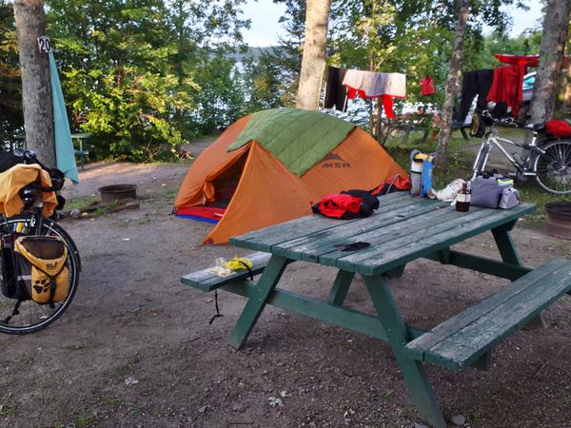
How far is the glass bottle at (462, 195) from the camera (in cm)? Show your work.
Endpoints: (464, 182), (462, 211)
Real size ≈ 18.7 cm
Size in the image = √((464 - 462)² + (211 - 182)²) = 29 px
Focal length ≈ 540 px
Distance from the camera = focal length · real size / size in the image = 540 · 18.7 / 29 = 348.2 cm
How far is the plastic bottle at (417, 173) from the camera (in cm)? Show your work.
Endpoints: (418, 150), (412, 195)
Real size ≈ 31.7 cm
Size in the image = √((418 - 412)² + (195 - 150)²) = 45 px
Distance from the camera = focal length · real size / size in the image = 540 · 31.7 / 45 = 380.4 cm
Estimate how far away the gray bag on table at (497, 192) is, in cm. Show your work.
Endpoints: (470, 192), (519, 192)
Real size ≈ 30.9 cm
Size in the image = 519 - 470 = 49 px
Distance from the camera = focal length · real size / size in the image = 540 · 30.9 / 49 = 340.5 cm
